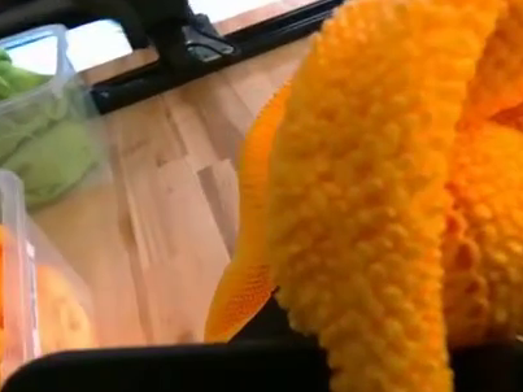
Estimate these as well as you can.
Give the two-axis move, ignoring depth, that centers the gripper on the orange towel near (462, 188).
0.5 inches to the right; 1.3 inches up

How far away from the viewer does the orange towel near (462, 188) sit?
approximately 2.5 inches

